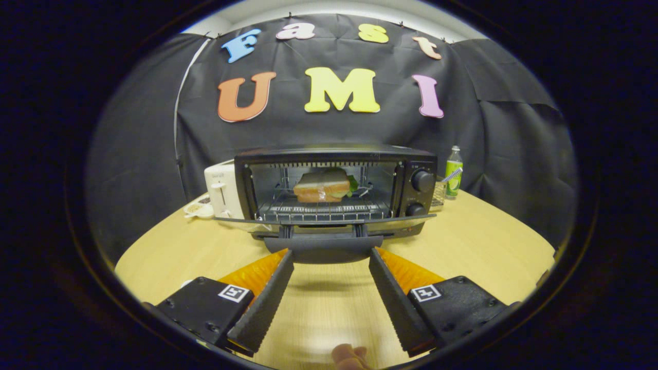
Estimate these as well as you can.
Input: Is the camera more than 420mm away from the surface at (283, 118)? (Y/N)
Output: Y
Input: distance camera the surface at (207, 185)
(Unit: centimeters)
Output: around 31.7cm
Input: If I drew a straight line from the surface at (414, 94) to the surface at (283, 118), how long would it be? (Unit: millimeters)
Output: around 694mm
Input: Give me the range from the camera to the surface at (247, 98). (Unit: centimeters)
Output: around 62.9cm
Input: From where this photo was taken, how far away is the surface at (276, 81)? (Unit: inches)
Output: around 24.9in
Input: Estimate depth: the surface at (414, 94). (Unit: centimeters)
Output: around 67.2cm
